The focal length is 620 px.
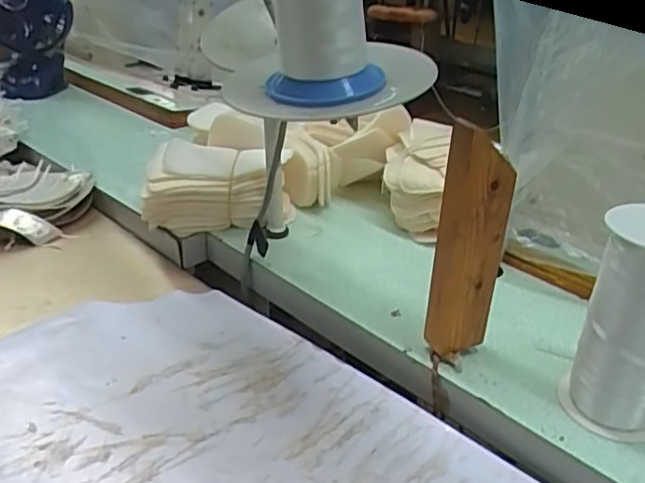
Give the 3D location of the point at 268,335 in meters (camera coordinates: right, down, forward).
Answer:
(-0.050, 0.087, 0.583)

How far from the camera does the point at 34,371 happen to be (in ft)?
1.751

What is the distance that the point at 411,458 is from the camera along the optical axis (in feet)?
1.511

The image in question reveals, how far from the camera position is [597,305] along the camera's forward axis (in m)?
0.439

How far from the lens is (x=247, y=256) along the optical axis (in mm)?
643

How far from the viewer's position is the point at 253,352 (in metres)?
0.561

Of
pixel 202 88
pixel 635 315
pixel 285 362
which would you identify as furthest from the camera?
pixel 202 88

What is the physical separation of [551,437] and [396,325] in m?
0.167

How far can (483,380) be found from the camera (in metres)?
0.493

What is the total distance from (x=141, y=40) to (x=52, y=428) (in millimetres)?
742

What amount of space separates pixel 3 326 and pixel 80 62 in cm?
74.8

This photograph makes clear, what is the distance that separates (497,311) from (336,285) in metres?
0.154

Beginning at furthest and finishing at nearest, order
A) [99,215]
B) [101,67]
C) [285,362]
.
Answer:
[101,67] → [99,215] → [285,362]

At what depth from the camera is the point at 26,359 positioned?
1.792 feet

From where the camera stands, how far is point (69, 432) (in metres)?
0.481

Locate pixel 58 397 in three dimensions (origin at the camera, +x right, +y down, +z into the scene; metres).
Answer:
(-0.210, 0.125, 0.511)

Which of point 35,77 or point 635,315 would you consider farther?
point 35,77

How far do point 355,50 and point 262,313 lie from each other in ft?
1.075

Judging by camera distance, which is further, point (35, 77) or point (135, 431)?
point (35, 77)

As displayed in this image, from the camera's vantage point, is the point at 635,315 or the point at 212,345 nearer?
the point at 635,315

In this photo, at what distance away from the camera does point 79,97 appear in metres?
1.091

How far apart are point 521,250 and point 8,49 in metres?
0.934

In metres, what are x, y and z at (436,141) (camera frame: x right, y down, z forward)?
(0.125, -0.110, 0.679)
